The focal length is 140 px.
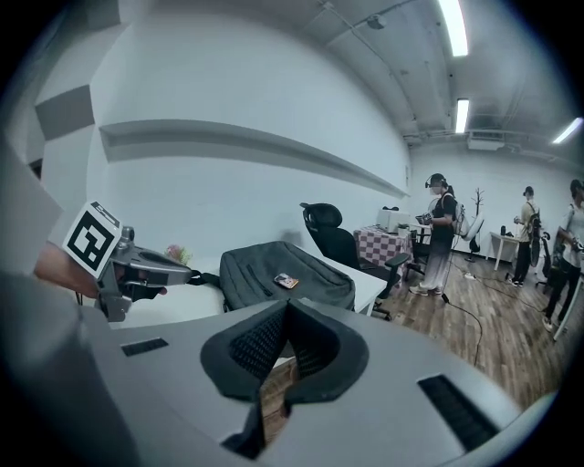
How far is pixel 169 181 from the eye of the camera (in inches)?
22.98

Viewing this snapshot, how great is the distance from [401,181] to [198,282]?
3.772 meters

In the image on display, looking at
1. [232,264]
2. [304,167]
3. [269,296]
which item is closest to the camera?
[269,296]

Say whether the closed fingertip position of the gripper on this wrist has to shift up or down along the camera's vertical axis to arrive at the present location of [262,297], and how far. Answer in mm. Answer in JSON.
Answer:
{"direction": "down", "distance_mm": 110}

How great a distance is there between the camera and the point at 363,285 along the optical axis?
426 mm

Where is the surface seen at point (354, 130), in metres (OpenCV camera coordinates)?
(0.712, -1.129, 1.261)

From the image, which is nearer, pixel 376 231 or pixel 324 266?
pixel 324 266

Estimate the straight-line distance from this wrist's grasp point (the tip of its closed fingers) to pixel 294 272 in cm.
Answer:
33.3

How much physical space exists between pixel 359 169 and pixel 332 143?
23.20 inches

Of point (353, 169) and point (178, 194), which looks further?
point (353, 169)

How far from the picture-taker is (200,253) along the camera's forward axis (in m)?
0.744

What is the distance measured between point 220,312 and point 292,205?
36.36 inches

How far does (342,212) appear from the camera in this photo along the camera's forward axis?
1.511m

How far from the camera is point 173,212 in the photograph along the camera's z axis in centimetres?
62.5

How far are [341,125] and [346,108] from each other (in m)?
0.303

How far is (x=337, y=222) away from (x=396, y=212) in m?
1.293

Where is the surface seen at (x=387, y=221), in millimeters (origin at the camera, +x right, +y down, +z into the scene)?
(1213, -131, 1527)

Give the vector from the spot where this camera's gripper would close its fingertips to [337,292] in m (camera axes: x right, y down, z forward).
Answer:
(0.125, 0.102, 0.220)

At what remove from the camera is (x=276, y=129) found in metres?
0.756

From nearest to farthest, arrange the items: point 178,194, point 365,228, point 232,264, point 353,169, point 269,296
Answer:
point 269,296
point 232,264
point 178,194
point 353,169
point 365,228

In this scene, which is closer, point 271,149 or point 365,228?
point 271,149

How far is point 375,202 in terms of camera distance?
206.1cm

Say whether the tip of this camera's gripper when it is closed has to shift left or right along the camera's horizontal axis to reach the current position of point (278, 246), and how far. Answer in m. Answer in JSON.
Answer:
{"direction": "left", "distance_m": 0.043}

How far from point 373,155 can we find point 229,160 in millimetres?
1819

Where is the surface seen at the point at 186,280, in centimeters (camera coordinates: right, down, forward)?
(-17.3, 8.1, 19.1)

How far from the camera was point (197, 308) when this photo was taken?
299mm

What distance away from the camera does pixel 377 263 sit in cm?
148.9
